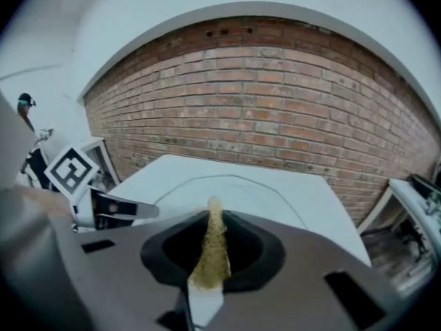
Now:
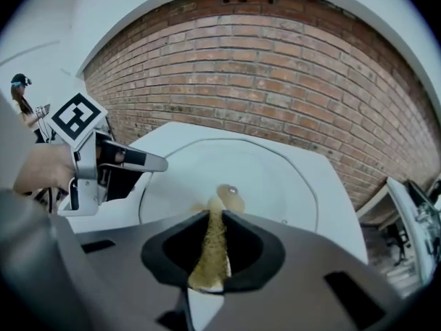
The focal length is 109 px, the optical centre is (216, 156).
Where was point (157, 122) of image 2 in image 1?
[154, 153]
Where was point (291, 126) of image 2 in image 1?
[283, 151]
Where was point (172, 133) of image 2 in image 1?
[167, 168]
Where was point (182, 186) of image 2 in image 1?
hidden
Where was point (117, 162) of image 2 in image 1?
[111, 213]
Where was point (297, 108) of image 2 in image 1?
[286, 133]
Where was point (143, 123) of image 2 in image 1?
[141, 153]
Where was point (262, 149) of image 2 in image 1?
[255, 180]
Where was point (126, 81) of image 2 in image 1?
[123, 112]
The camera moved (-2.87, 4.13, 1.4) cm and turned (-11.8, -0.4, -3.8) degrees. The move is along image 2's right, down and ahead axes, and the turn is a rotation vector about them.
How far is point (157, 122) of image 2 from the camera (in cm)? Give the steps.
Match in image 1: (154, 153)
Lens distortion: too large to triangulate
Estimated depth ~ 75.9 cm
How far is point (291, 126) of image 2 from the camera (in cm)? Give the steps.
Match in image 1: (283, 151)
Lens distortion: too large to triangulate
Estimated depth ~ 47.2 cm
